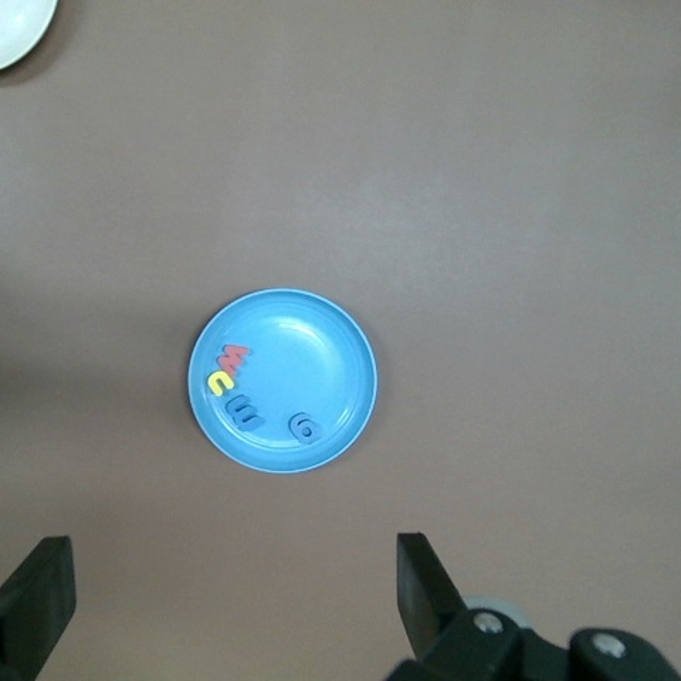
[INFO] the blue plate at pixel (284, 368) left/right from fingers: right 27 mm
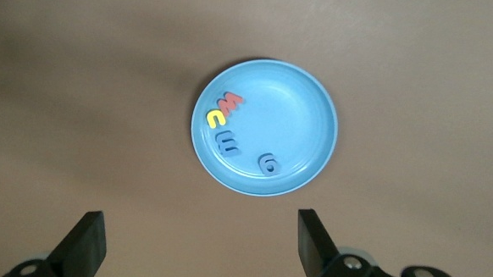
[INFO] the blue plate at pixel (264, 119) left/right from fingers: right 71 mm
